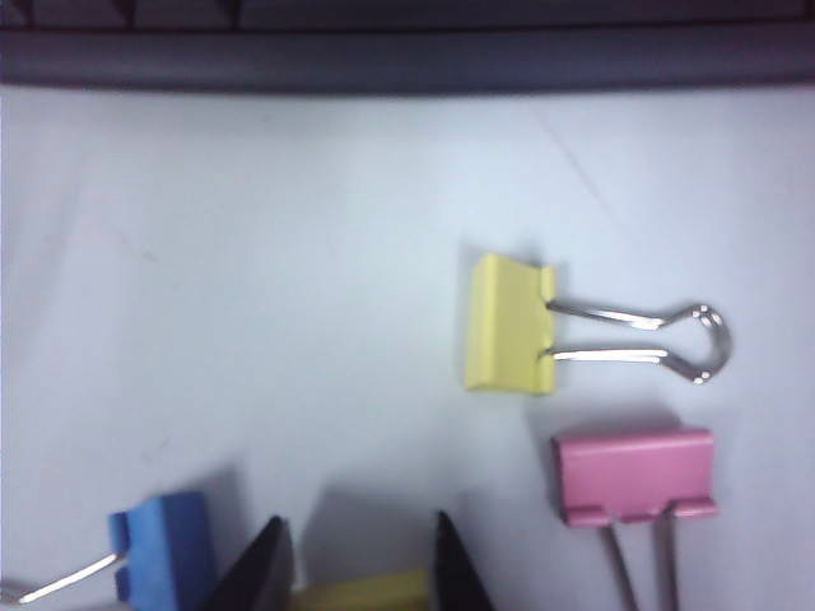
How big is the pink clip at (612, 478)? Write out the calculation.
True span ≈ 2.5 cm
Edges: (560, 481), (710, 473)
Apparent span = sqrt((710 - 560)^2 + (481 - 473)^2) = 150 px
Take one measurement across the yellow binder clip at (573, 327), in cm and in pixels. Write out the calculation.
True span ≈ 4.6 cm
Edges: (470, 320), (729, 339)
Apparent span = sqrt((729 - 470)^2 + (339 - 320)^2) = 260 px
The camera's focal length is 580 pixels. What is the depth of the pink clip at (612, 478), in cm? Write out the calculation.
Distance = focal length * true span / apparent span = 580 * 2.5 / 150 = 9.7 cm
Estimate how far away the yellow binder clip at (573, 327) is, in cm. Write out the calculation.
Distance = focal length * true span / apparent span = 580 * 4.6 / 260 = 10.3 cm
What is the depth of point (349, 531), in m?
0.10
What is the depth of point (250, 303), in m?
0.11
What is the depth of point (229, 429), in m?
0.11
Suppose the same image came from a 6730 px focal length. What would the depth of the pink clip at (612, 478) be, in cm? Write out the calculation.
Distance = focal length * true span / apparent span = 6730 * 2.5 / 150 = 112.2 cm
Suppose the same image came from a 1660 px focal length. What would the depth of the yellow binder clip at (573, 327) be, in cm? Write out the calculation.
Distance = focal length * true span / apparent span = 1660 * 4.6 / 260 = 29.4 cm
